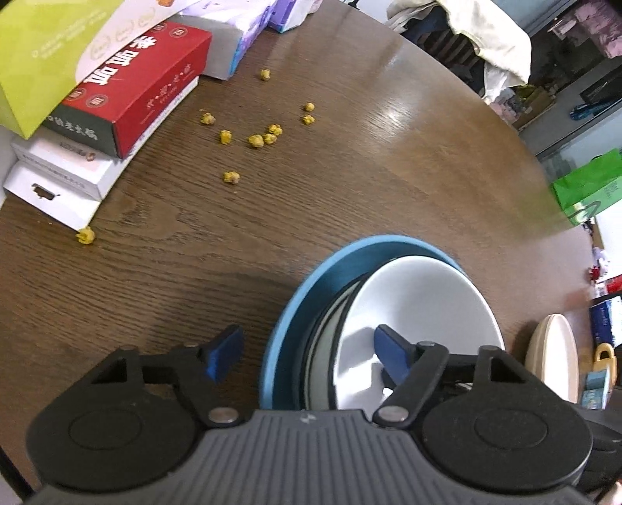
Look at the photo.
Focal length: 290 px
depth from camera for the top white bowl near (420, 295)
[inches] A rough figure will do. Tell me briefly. The distance from the camera to the top white bowl near (420, 295) is 6 in.
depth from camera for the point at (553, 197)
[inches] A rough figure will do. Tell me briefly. The distance from the camera to the point at (553, 197) is 24 in.
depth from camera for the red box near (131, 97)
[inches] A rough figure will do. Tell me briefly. The distance from the camera to the red box near (131, 97) is 5 in.
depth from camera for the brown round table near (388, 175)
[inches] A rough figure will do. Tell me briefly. The distance from the camera to the brown round table near (388, 175) is 11 in.
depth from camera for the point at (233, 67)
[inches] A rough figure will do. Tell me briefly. The distance from the camera to the point at (233, 67) is 8 in.
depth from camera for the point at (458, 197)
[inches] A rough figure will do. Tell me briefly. The distance from the camera to the point at (458, 197) is 13 in.
